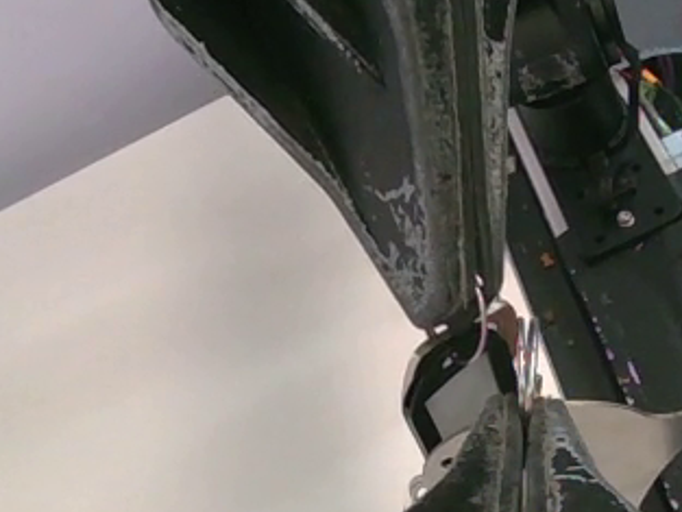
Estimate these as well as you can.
**Question:** how far away is the spot at [591, 238] from the camera in this shot
Tell me briefly.
**Answer:** About 57.2 cm.

**Question:** Depth estimate for the spot at [591, 423], please. Tell me briefly.
**Answer:** Somewhere near 17.7 cm.

**Question:** Depth of the spot at [480, 312] from the viewer? Tell me briefly.
**Answer:** Estimated at 14.5 cm.

**Question:** Distance from camera to the spot at [221, 417]: does it exceed 30 cm? Reply YES or NO.
**Answer:** YES

**Question:** Camera-wise, the spot at [384, 234] or the spot at [637, 251], which is closer? Answer in a sentence.
**Answer:** The spot at [384, 234] is closer.

**Question:** Would you say the spot at [175, 423] sits under 30 cm away from the camera? Reply YES or NO.
**Answer:** NO

